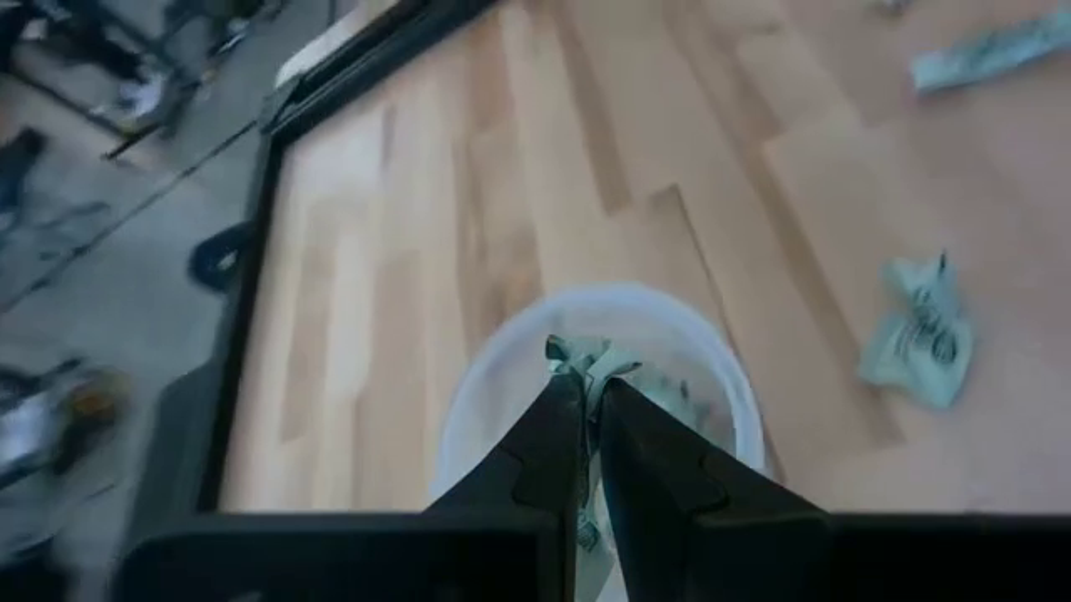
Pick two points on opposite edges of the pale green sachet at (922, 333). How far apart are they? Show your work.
Real span ≈ 5.0 cm
Edges: (908, 390), (943, 254)
Apparent span = √((943 - 908)² + (390 - 254)²) = 140 px
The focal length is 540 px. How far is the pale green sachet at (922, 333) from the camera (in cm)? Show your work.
Distance from the camera = focal length × real span / apparent span = 540 × 5.0 / 140 = 19.3 cm
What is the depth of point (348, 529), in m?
0.04
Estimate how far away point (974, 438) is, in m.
0.18
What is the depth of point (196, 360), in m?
2.21
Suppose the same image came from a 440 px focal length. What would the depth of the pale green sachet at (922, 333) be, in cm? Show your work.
Distance from the camera = focal length × real span / apparent span = 440 × 5.0 / 140 = 15.7 cm
